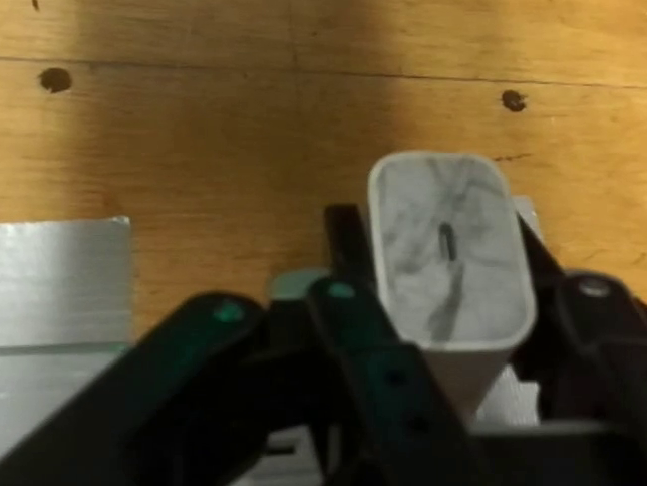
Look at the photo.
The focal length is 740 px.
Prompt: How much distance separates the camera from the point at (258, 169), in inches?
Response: 9.4 inches

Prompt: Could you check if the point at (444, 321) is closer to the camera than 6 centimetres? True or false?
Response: false

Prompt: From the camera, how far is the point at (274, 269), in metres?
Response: 0.223 metres

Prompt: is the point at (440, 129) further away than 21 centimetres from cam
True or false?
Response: true

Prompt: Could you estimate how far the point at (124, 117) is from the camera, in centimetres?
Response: 23.6 centimetres

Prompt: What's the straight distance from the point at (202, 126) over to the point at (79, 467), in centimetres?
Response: 17.0 centimetres

